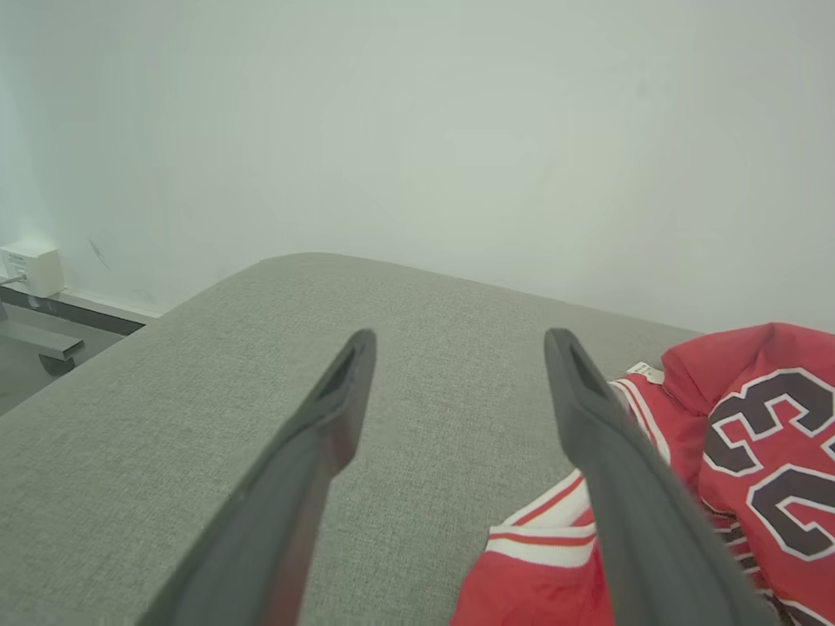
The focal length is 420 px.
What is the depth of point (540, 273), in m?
0.64
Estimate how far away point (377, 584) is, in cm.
19.0
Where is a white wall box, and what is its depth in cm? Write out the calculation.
Pixel: (31, 268)
Edges: (26, 239), (42, 298)
Apparent size = sqrt((42 - 26)^2 + (298 - 239)^2) = 61 px
Actual size: about 12.1 cm
Depth = focal length * actual size / apparent size = 420 * 12.1 / 61 = 83.3 cm
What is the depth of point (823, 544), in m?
0.18
